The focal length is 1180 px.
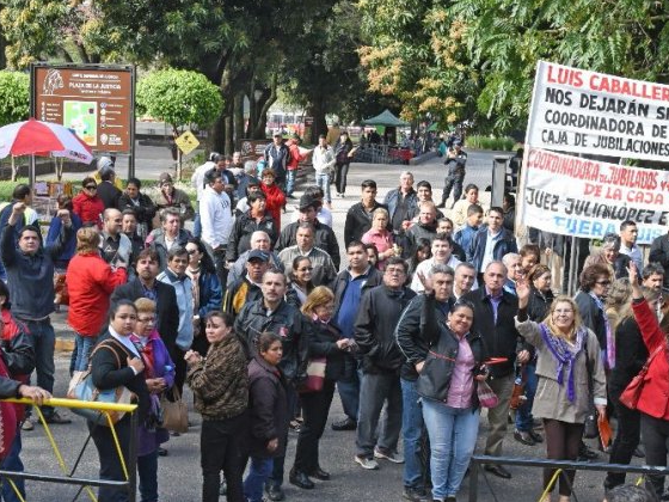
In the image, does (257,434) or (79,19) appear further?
(79,19)

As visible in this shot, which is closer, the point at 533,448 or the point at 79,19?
the point at 533,448

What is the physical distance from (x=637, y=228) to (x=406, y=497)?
13.8ft

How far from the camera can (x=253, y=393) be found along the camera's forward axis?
24.9 ft

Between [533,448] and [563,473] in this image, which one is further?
[533,448]

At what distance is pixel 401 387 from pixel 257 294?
128 cm

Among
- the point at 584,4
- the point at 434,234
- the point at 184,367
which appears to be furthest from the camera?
the point at 584,4

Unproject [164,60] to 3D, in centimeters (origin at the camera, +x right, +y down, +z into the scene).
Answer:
(-479, -537, 3369)

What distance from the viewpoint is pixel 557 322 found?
8.24m

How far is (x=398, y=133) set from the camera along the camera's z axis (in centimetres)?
7411

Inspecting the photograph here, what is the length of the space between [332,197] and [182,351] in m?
19.8

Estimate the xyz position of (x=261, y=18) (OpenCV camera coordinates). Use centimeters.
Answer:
(-209, -664, 3405)

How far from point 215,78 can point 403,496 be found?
27.8 m

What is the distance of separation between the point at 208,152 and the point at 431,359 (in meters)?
28.6

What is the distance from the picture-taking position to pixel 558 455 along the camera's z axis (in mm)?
8159

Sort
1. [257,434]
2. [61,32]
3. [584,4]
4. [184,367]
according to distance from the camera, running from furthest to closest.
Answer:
[61,32] > [584,4] > [184,367] > [257,434]

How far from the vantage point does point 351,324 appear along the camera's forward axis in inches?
368

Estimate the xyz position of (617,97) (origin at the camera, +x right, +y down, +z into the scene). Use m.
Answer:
(2.69, -1.47, 11.19)

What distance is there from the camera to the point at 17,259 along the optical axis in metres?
10.1

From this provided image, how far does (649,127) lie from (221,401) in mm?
5819

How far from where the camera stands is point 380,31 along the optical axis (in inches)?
1070

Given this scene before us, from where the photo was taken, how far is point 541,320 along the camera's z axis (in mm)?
9445

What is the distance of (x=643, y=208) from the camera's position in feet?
37.4
